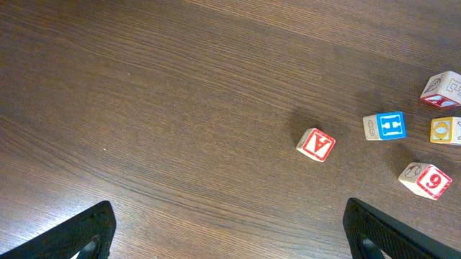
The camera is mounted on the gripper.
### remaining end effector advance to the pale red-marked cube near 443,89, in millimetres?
About 190 mm along the axis.

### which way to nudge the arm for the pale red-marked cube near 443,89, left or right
Right, I think.

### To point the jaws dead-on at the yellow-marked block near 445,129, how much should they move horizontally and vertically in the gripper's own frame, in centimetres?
You'd move 25.2 cm right and 4.7 cm down.

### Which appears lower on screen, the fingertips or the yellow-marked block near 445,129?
In the 2D image, the fingertips appear lower than the yellow-marked block near 445,129.

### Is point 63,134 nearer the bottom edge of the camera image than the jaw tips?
No.

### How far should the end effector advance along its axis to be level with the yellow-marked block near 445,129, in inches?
6.9 in from the fingertips.

